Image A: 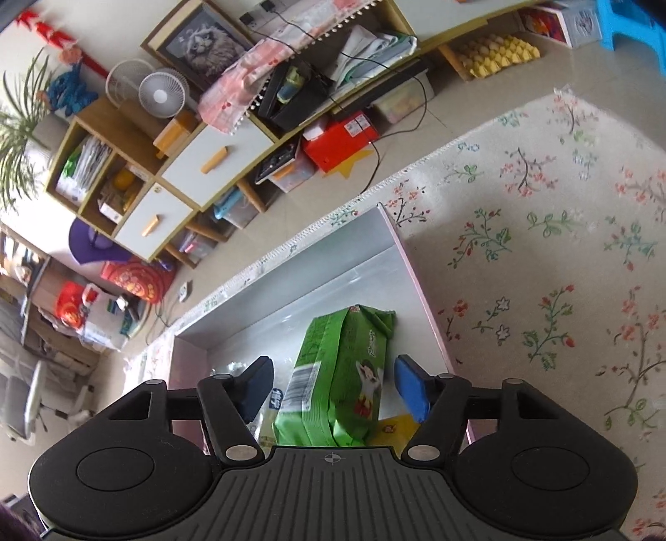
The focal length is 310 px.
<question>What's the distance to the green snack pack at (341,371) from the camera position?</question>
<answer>157 millimetres.</answer>
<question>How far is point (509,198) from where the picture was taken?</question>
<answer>199 millimetres.</answer>
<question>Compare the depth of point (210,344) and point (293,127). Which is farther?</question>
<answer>Point (293,127).</answer>
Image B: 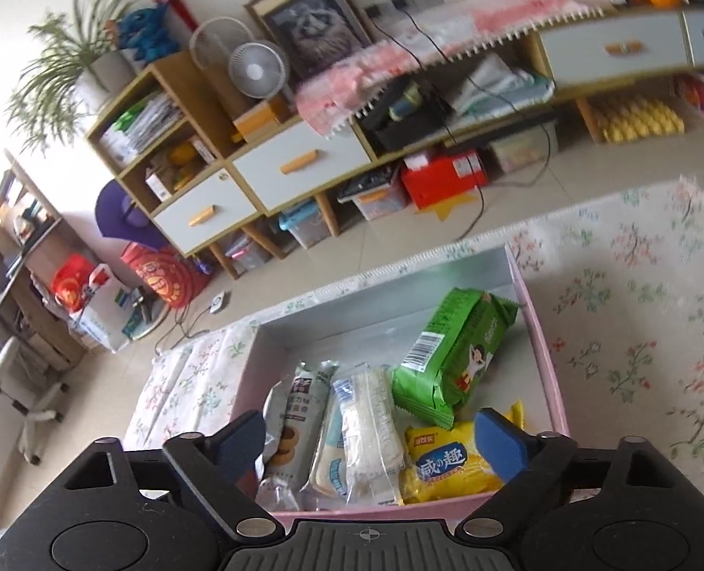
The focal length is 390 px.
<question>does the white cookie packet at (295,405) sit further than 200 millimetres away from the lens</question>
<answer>Yep.</answer>
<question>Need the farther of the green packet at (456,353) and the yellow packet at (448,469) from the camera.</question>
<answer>The green packet.</answer>
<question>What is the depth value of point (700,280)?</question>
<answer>213 millimetres.</answer>
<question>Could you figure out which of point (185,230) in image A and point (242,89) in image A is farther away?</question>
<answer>Point (185,230) in image A.</answer>
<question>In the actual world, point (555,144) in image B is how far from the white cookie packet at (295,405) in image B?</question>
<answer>1022 millimetres.</answer>
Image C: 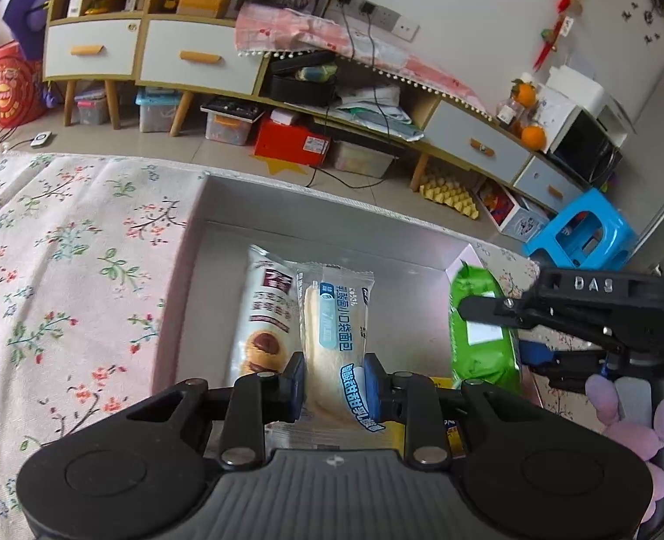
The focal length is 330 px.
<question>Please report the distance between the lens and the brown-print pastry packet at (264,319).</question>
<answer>170 millimetres.</answer>
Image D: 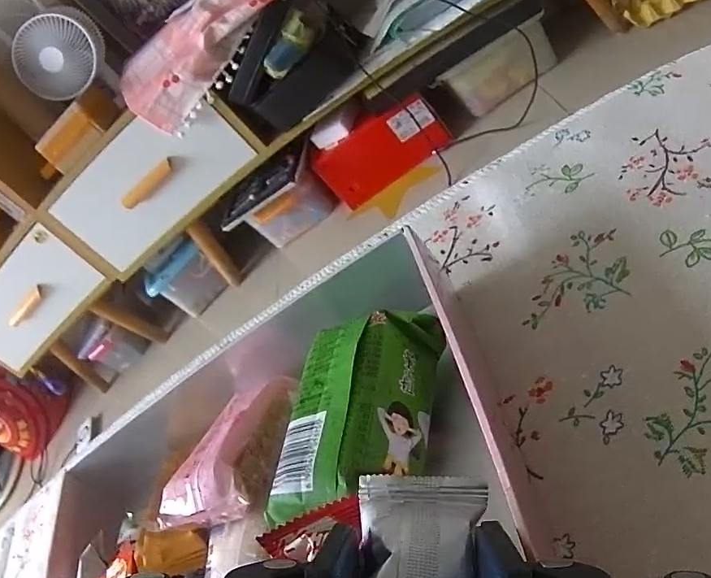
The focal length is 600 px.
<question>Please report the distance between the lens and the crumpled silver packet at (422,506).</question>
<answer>118 millimetres.</answer>
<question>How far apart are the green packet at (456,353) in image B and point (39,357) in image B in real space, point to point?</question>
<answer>2779 millimetres.</answer>
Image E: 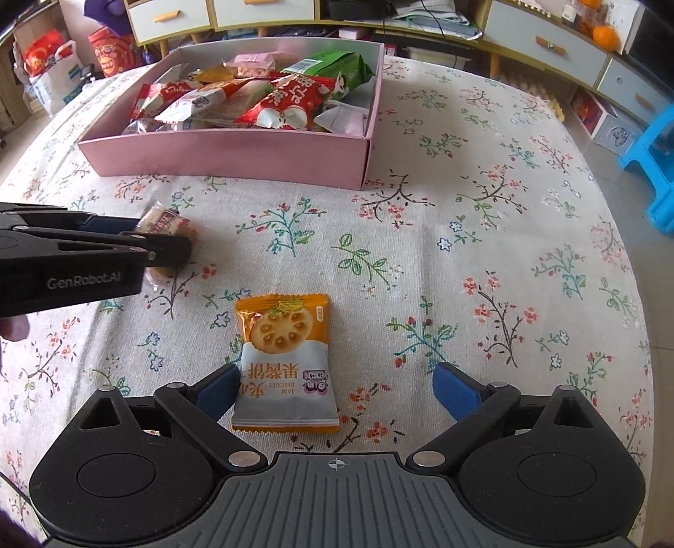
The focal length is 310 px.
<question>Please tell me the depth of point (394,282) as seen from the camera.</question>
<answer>176 millimetres.</answer>
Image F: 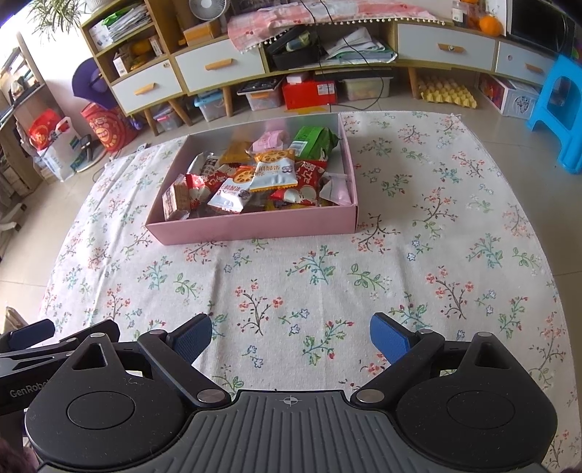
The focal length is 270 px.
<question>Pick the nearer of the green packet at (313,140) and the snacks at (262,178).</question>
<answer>The snacks.</answer>
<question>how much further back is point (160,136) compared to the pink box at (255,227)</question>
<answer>916 millimetres.</answer>
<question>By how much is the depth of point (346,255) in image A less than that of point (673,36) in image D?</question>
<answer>616 millimetres.</answer>
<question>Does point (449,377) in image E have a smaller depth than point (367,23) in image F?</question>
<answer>Yep.</answer>
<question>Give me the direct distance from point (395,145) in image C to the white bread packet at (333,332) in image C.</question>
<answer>986 millimetres.</answer>
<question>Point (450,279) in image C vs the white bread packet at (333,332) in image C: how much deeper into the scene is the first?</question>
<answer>170 millimetres.</answer>
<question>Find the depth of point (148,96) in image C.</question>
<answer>798 millimetres.</answer>
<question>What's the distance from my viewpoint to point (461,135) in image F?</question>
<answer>361 millimetres.</answer>
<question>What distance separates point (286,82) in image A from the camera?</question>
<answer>712 millimetres.</answer>
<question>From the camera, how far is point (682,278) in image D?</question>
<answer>209 millimetres.</answer>
